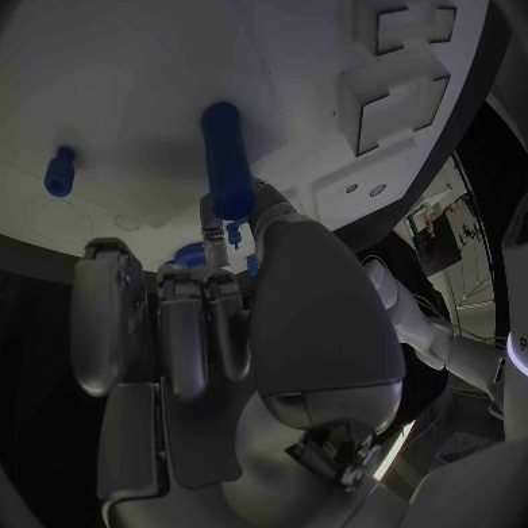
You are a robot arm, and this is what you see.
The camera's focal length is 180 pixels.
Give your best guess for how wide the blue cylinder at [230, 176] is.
The blue cylinder at [230, 176]: about 0.014 m.
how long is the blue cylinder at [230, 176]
I'd guess 0.041 m.
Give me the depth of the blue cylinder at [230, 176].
0.058 m from the camera.
